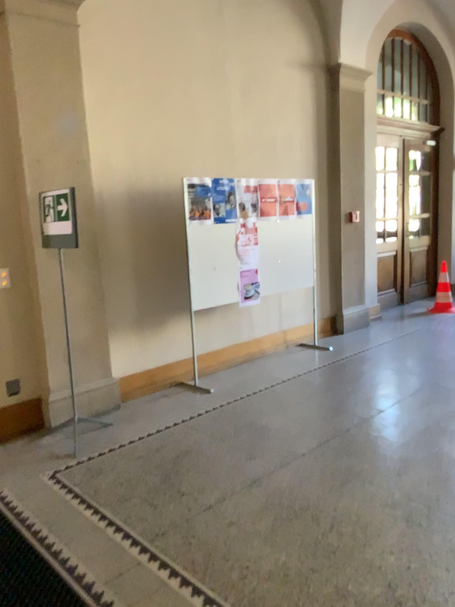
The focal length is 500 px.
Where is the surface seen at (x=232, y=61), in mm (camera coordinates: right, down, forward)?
(56, -2315, 4938)

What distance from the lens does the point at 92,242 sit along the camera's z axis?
13.3ft

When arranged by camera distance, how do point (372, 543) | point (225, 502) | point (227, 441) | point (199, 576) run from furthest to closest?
point (227, 441), point (225, 502), point (372, 543), point (199, 576)

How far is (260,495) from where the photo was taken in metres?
2.81

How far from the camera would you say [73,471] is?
3170 mm

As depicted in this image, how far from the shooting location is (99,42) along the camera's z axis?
13.3 ft

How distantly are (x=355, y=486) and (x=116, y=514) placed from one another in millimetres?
1337

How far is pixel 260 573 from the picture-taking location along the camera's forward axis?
7.20ft

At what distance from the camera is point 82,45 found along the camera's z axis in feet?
13.0

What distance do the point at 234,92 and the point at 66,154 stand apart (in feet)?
6.47

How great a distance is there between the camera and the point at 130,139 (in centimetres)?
432

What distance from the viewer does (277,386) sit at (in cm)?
454

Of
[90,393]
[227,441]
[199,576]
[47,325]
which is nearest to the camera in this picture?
[199,576]

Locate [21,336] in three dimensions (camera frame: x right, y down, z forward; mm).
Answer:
(-1571, 305, 3840)

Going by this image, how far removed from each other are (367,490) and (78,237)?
2709 mm

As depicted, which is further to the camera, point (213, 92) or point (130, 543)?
point (213, 92)

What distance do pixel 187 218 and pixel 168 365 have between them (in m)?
1.40

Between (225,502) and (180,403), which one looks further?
(180,403)

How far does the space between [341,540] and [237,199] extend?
3274mm

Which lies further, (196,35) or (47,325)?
(196,35)

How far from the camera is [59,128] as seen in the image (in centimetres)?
377

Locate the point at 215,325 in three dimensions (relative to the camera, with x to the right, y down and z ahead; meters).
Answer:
(-0.11, 0.28, 4.95)

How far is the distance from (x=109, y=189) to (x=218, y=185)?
3.39 ft
